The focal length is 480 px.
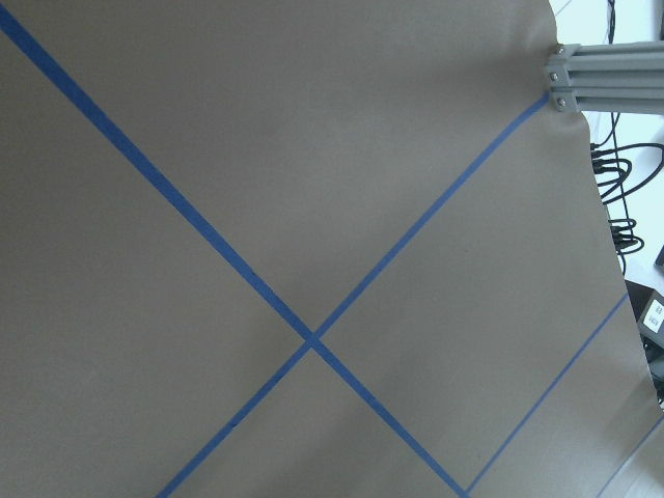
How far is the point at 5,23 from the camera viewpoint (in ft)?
0.894

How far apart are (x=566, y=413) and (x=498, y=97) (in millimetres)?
527

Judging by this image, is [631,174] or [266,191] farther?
[631,174]

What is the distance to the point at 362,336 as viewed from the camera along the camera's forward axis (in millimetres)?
482

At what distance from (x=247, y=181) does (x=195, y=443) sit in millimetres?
231

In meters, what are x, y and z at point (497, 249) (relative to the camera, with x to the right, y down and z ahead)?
(0.190, -0.002, 0.552)

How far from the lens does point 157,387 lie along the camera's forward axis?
38.3 centimetres

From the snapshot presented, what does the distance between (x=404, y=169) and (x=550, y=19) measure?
0.745 feet

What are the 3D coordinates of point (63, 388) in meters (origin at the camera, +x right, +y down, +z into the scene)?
(-0.193, 0.099, 0.346)

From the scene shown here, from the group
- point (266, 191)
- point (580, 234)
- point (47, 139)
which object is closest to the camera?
point (47, 139)

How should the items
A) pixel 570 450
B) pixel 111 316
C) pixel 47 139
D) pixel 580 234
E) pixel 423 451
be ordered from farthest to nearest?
pixel 570 450 → pixel 580 234 → pixel 423 451 → pixel 111 316 → pixel 47 139

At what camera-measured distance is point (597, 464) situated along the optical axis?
34.12 inches

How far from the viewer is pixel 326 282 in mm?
441

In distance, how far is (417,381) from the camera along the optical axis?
1.787 ft

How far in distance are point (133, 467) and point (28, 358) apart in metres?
0.129

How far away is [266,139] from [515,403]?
516mm

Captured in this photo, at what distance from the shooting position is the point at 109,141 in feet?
1.041

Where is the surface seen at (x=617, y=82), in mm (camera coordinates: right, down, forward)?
(272, -160, 456)

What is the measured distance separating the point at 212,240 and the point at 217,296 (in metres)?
0.047

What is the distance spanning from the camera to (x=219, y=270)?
1.257ft

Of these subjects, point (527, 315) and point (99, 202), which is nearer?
point (99, 202)

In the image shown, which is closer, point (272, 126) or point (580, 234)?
point (272, 126)

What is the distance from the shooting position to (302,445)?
0.482m
